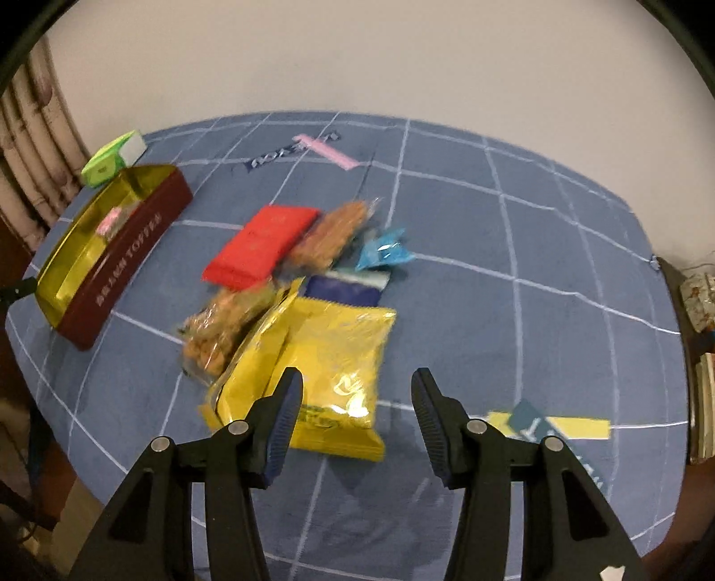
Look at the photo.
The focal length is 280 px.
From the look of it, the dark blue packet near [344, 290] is 19.6 centimetres from the camera.
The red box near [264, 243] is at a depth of 21.0 centimetres.
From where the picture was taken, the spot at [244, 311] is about 16.3 centimetres away.
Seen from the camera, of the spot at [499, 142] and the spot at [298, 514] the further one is the spot at [499, 142].
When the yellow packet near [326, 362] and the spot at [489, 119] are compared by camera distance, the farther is the spot at [489, 119].
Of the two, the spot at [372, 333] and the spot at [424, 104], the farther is the spot at [424, 104].
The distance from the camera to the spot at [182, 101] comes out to 38.3 centimetres.
